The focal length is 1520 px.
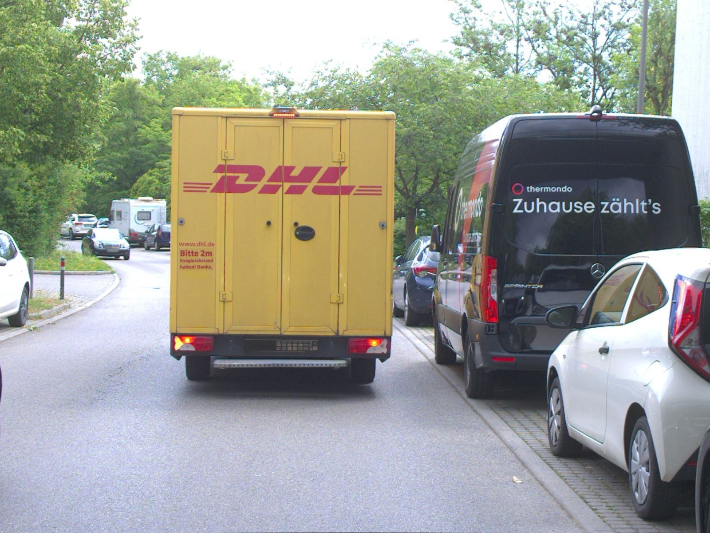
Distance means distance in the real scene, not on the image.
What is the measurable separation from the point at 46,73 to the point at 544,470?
17.0 metres

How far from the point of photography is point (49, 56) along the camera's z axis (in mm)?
24287

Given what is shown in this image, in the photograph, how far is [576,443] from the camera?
1016 centimetres

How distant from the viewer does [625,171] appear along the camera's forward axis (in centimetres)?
1285

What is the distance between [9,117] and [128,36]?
7.92 feet

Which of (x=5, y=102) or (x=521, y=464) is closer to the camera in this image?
(x=521, y=464)

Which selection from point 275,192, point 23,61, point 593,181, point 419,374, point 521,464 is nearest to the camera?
point 521,464

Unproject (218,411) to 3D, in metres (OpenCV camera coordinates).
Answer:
(-1.19, 1.25, 13.25)

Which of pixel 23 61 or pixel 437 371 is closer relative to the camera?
pixel 437 371

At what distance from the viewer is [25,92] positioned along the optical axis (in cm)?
2470

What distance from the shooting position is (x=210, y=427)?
39.7ft

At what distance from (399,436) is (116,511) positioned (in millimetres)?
3622

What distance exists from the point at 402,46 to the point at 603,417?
30.2 m

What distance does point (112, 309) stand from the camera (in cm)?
2901

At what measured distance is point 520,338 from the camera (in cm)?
1287

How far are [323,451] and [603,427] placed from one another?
2.51 m

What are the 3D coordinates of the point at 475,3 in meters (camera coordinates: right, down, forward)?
(5.04, -10.89, 63.48)

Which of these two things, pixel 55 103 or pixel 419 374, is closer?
pixel 419 374

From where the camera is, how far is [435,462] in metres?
10.5

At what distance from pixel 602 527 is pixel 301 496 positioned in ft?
6.12

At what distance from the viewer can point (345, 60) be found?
125ft

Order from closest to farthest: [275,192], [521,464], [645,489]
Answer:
[645,489] < [521,464] < [275,192]

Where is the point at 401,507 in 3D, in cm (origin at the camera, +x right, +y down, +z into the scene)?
(26, 137, 871)
